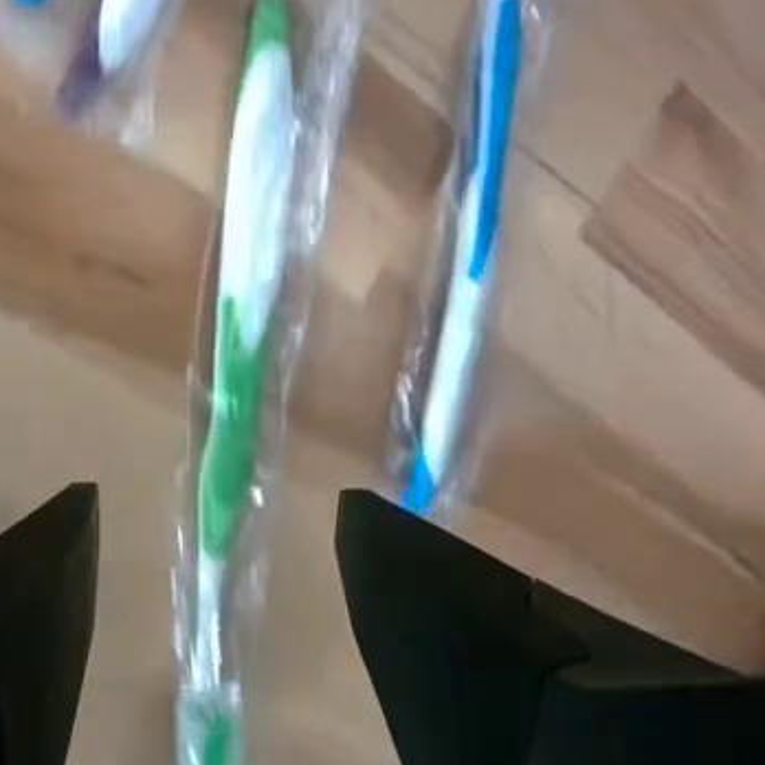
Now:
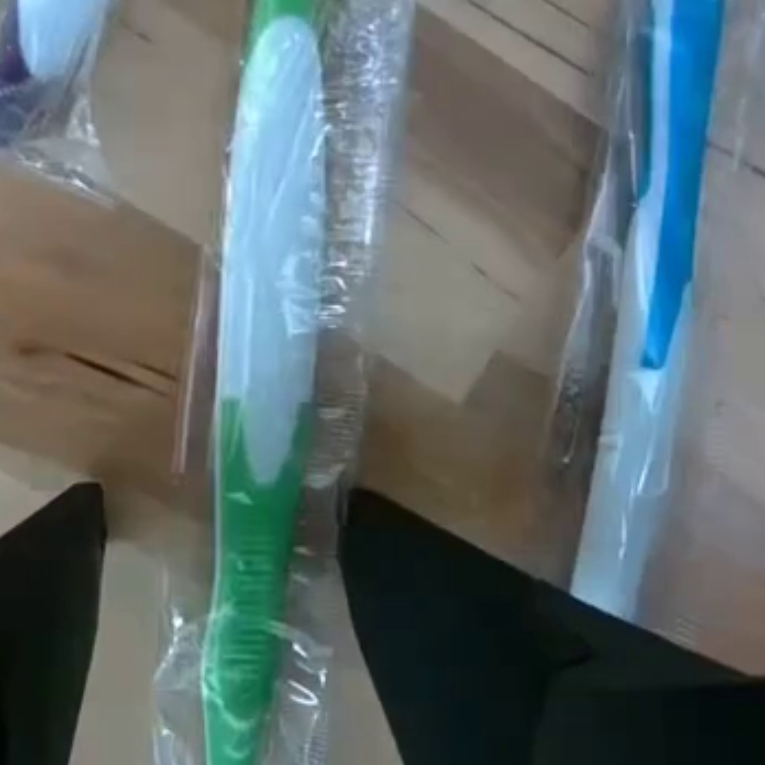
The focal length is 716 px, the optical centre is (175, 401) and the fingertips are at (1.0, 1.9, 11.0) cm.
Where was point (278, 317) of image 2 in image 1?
[265, 244]
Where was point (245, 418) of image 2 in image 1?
[239, 310]
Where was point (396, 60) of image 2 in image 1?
[340, 78]
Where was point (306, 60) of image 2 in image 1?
[286, 73]
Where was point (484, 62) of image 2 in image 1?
[389, 82]
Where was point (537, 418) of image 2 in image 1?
[406, 314]
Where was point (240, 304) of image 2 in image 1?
[240, 234]
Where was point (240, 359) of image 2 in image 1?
[239, 270]
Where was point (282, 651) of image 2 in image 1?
[253, 463]
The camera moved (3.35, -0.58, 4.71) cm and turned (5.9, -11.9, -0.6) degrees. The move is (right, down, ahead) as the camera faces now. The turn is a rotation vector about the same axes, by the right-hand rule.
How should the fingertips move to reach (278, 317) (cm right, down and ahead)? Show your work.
Match in image 1: (265, 244)
Lens distortion: small
With the camera's turn undone = (265, 244) rotated by (-5.9, 11.9, 0.6) degrees = (421, 316)
Parallax in x = 421 − 278 = 143 px
Pixels from centre = 421 − 175 = 246 px
Depth = (focal length × move right − pixels from centre × move ahead) / parallax = (716 × 3.35 − 246 × 4.71) / 143 = (2398.6 − 1158.66) / 143 = 1239.94 / 143 = 8.7 cm
Right of the camera = (x − centre x) × depth / focal length = (278 − 175) × 8.7 / 716 = 1.3 cm
Down from the camera = (y − centre y) × depth / focal length = (317 − 401) × 8.7 / 716 = -1.0 cm
Offset = (right, down, depth) − fingertips = (1.3, -1.0, 8.7) − (1.0, 1.9, 11.0) = (0.3, -2.9, -2.3) cm
Between the fingers? no
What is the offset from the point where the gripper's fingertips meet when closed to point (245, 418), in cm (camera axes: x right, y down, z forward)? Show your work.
Match in image 1: (239, 310)
Lens distortion: small
With the camera's turn undone = (239, 310) rotated by (-5.9, 11.9, 0.6) degrees = (394, 384)
Parallax in x = 394 − 245 = 149 px
Pixels from centre = 394 − 175 = 219 px
Depth = (focal length × move right − pixels from centre × move ahead) / parallax = (716 × 3.35 − 219 × 4.71) / 149 = (2398.6 − 1031.49) / 149 = 1367.11 / 149 = 9.2 cm
Right of the camera = (x − centre x) × depth / focal length = (245 − 175) × 9.2 / 716 = 0.9 cm
Down from the camera = (y − centre y) × depth / focal length = (418 − 401) × 9.2 / 716 = 0.2 cm
Offset = (right, down, depth) − fingertips = (0.9, 0.2, 9.2) − (1.0, 1.9, 11.0) = (-0.1, -1.7, -1.8) cm
Between the fingers? no
